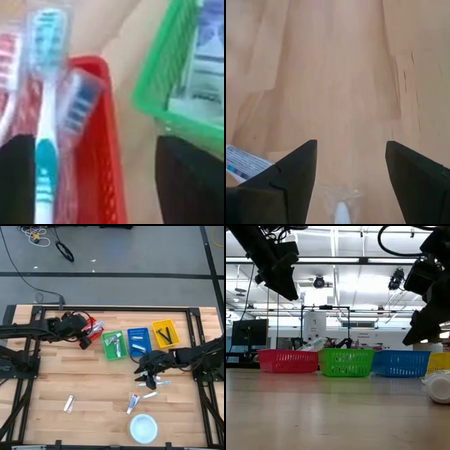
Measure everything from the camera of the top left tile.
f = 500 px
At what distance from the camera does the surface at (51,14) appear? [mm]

That's 239 mm.

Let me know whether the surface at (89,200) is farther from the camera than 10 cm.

yep

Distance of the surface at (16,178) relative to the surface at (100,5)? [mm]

I get 278 mm.

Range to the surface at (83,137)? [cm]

Looks like 28.9 cm.

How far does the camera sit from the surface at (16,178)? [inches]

About 3.3 in from the camera.

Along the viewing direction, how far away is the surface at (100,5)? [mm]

That's 348 mm.

